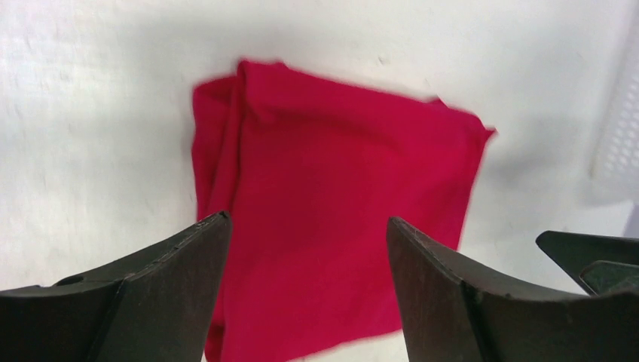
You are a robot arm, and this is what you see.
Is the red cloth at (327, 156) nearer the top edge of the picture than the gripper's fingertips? yes
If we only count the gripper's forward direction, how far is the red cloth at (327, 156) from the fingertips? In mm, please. 91
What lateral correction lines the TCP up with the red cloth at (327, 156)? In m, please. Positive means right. +0.011
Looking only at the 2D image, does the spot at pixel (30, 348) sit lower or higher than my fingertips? lower
